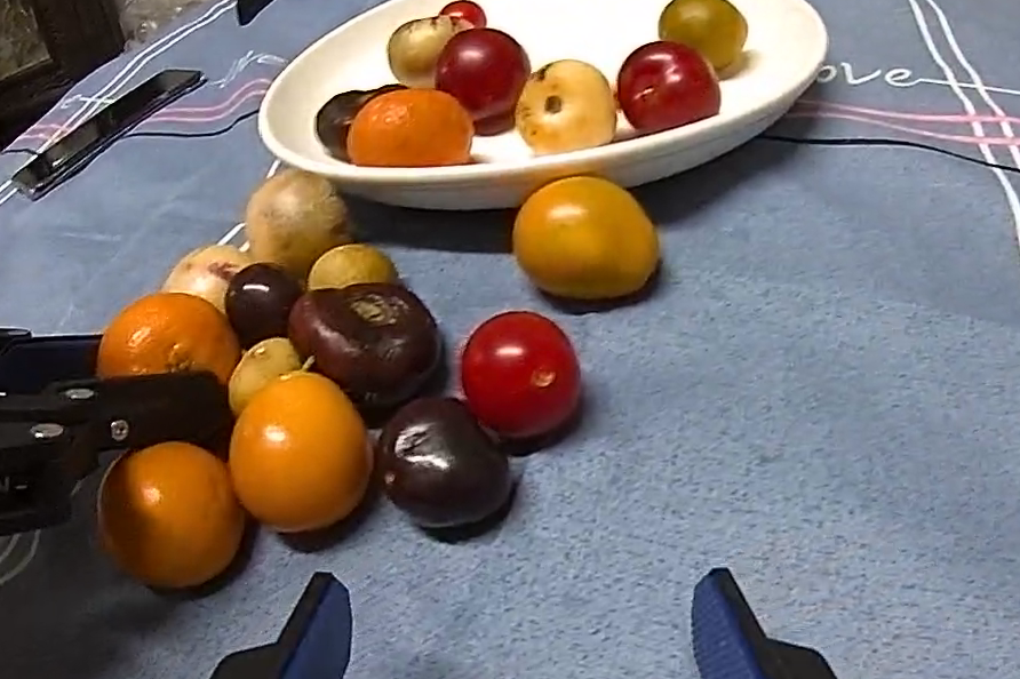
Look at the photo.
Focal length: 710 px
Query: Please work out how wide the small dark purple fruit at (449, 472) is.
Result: I'd say 3.2 centimeters.
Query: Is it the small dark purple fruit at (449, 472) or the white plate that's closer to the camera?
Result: The small dark purple fruit, it seems.
